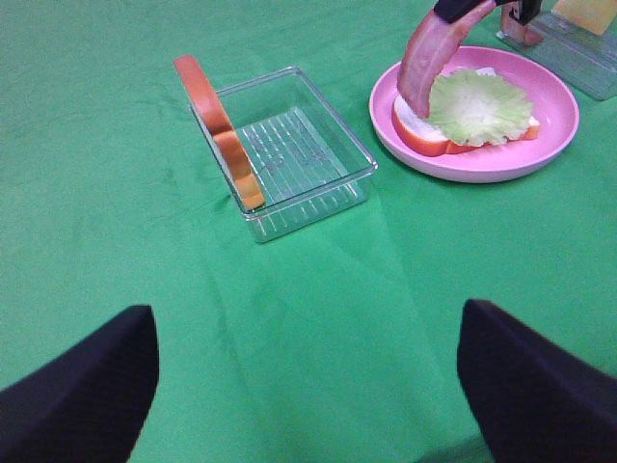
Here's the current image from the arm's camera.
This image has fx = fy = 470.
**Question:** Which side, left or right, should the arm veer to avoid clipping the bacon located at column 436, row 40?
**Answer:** Left

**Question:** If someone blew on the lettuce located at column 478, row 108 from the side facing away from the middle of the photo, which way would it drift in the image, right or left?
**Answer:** Left

